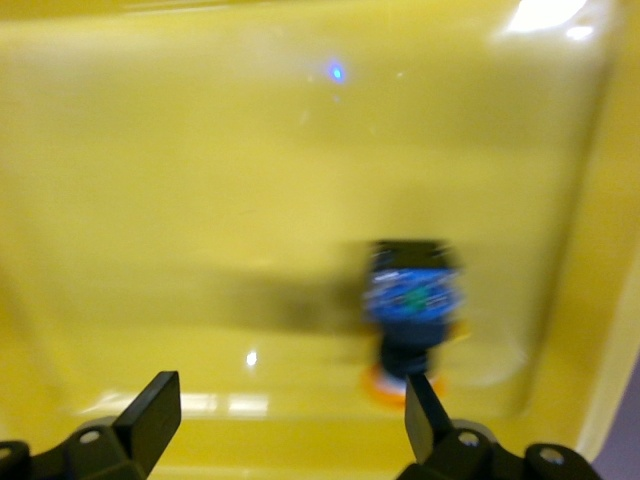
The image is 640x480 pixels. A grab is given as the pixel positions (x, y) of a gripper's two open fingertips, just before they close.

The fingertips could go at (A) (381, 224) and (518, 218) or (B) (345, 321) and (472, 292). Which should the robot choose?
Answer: B

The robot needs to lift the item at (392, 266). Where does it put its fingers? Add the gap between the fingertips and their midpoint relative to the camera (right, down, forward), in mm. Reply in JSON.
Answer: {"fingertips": [[346, 315], [466, 318]], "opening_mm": 58, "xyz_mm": [41, 37, 189]}

